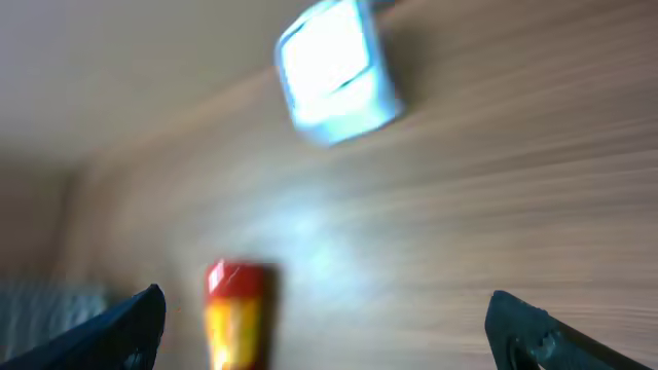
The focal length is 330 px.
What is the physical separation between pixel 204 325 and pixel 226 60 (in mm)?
382

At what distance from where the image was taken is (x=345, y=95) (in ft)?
1.11

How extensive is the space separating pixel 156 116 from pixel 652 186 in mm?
698

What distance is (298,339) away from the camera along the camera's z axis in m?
0.38

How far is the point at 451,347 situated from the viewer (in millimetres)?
291

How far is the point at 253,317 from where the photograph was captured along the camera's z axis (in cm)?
39.7

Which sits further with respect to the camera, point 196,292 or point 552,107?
point 196,292

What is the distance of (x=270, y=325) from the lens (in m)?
0.40

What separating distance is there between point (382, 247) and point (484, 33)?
242 mm

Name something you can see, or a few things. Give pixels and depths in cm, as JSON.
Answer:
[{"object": "scanner", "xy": [334, 71], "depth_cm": 34.1}, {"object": "bottle", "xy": [236, 315], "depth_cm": 38.1}]

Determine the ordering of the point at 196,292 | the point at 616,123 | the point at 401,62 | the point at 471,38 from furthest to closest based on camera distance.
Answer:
the point at 196,292, the point at 401,62, the point at 471,38, the point at 616,123

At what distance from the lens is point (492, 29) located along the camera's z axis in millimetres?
332

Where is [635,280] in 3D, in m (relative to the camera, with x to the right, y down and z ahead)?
(0.222, 0.069, 0.237)

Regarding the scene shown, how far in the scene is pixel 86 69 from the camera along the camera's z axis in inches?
19.30

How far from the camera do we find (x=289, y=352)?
14.98 inches

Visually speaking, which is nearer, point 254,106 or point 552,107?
point 552,107

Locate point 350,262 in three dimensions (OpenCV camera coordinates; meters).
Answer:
(0.027, 0.086, 0.363)

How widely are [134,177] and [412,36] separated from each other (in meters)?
0.58
